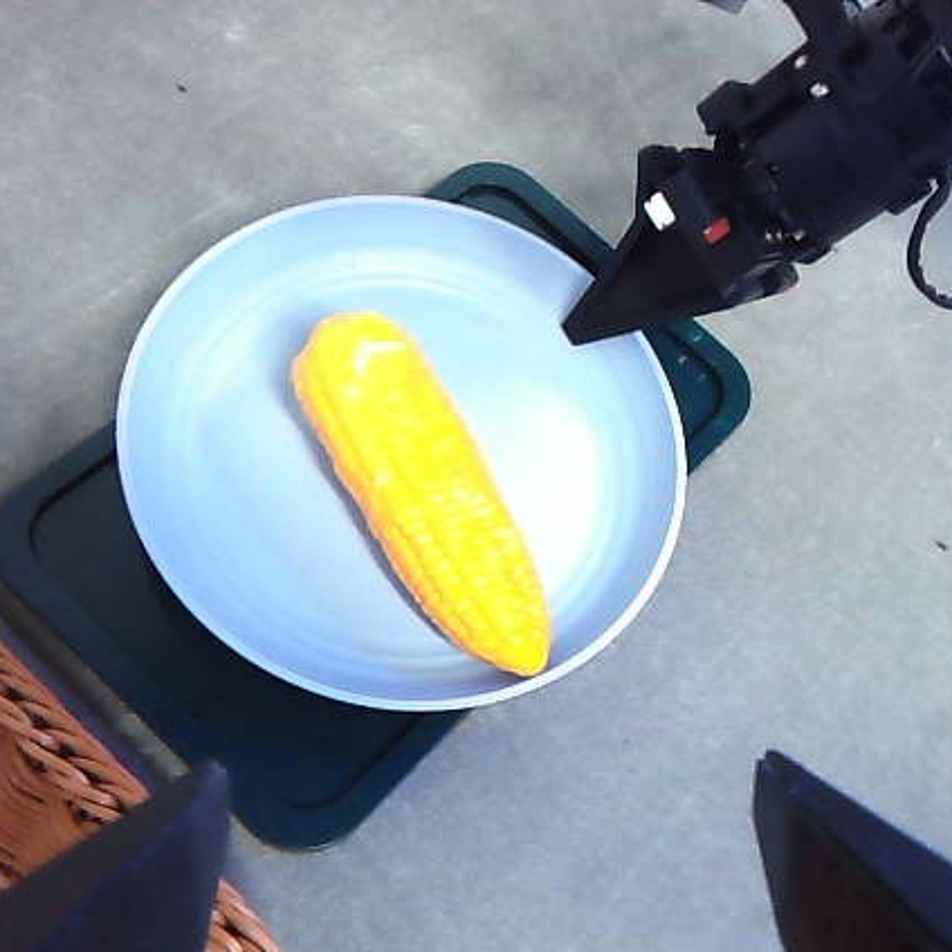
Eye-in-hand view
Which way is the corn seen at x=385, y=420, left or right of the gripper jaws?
left

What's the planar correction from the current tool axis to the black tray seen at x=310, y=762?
left 6.3 cm / down 11.9 cm

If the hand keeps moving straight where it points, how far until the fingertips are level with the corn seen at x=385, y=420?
approximately 25.3 cm

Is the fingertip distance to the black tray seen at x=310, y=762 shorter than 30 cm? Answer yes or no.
yes

